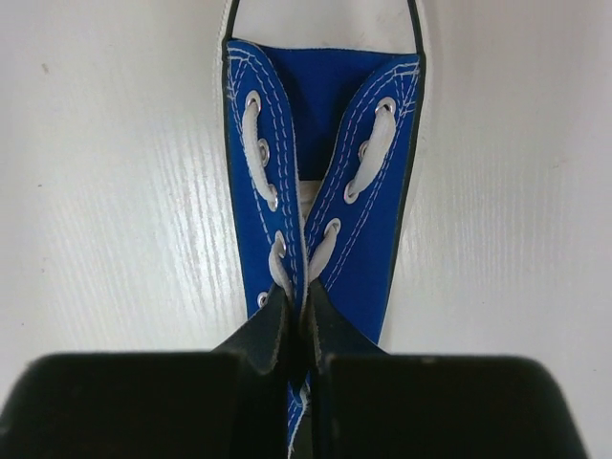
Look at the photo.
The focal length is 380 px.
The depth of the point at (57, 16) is seven inches.
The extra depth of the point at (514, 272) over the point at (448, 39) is one inch.
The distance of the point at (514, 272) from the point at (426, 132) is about four inches.
